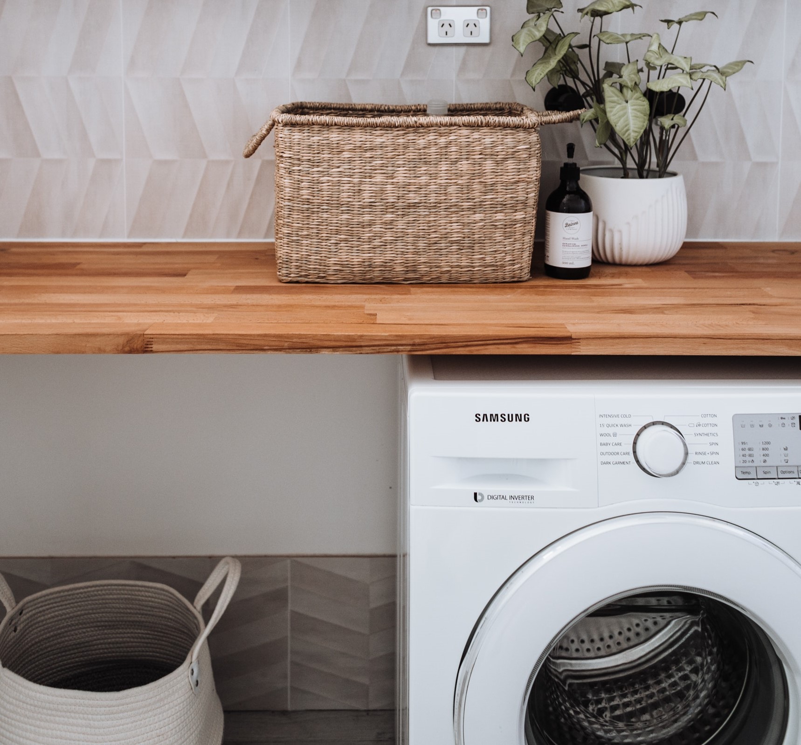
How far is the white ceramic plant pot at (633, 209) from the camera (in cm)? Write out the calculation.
Opposite edges: (580, 184), (684, 184)
Real size ≈ 17.6 cm
Apparent size = 684 - 580 = 104 px
Focal length ≈ 790 px
Distance = focal length × real size / apparent size = 790 × 17.6 / 104 = 133.7 cm
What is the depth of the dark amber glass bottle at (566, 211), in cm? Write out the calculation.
Opposite edges: (570, 143), (568, 279)
Real size ≈ 21.3 cm
Apparent size = √((570 - 568)² + (279 - 143)²) = 136 px
Distance = focal length × real size / apparent size = 790 × 21.3 / 136 = 123.7 cm
